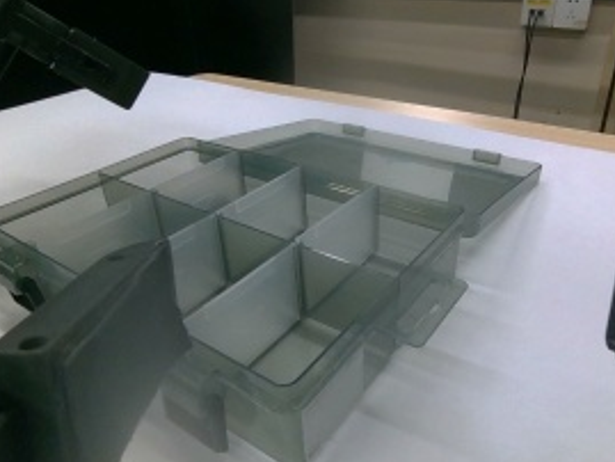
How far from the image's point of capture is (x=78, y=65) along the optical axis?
0.261m

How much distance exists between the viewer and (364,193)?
24.4cm

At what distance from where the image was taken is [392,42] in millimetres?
1524

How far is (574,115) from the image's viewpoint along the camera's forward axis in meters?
1.346

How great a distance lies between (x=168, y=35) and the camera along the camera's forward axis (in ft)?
4.277

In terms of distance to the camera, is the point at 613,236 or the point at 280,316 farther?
the point at 613,236

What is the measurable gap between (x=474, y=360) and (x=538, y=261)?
85 mm

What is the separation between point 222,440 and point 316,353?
0.181ft

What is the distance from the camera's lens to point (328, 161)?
37.6 centimetres

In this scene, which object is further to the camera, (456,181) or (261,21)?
(261,21)

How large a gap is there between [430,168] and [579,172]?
108 mm

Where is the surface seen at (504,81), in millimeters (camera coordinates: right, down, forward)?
(573, -437, 1401)

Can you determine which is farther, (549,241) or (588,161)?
(588,161)

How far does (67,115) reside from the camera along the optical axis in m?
0.538

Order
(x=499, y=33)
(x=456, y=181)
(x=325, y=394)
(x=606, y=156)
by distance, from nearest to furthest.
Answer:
(x=325, y=394) → (x=456, y=181) → (x=606, y=156) → (x=499, y=33)

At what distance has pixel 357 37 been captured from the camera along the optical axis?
1576 mm

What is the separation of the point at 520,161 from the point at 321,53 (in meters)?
1.444

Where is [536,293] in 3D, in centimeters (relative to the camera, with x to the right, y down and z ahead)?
(11.1, 3.0, 23.2)

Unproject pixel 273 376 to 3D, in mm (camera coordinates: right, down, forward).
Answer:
(-13, 58, 200)

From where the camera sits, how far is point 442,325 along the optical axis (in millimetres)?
217

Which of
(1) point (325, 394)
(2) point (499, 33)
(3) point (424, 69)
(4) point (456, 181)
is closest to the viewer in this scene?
(1) point (325, 394)

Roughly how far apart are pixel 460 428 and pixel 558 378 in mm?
48

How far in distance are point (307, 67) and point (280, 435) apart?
1693 mm
